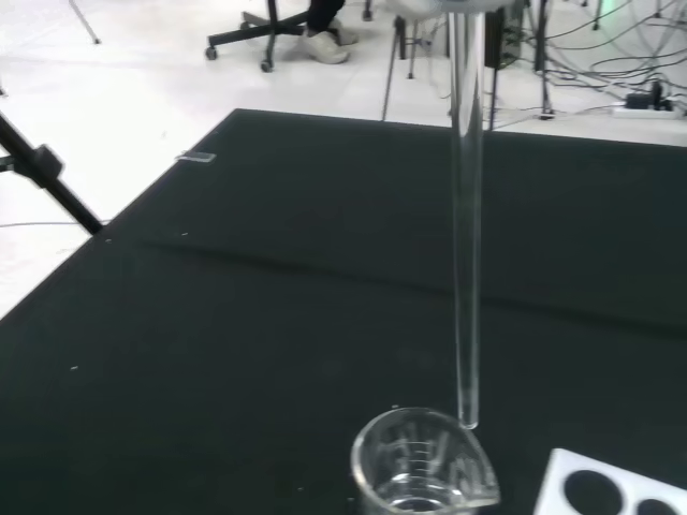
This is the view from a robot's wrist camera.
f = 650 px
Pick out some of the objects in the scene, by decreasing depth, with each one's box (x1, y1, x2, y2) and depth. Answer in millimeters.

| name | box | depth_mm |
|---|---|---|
| black office chair base | [205, 12, 307, 73] | 3424 |
| black power adapter | [625, 80, 673, 111] | 2533 |
| white power strip | [613, 107, 679, 120] | 2498 |
| black tripod | [0, 114, 103, 235] | 678 |
| clear glass beaker | [351, 408, 499, 515] | 389 |

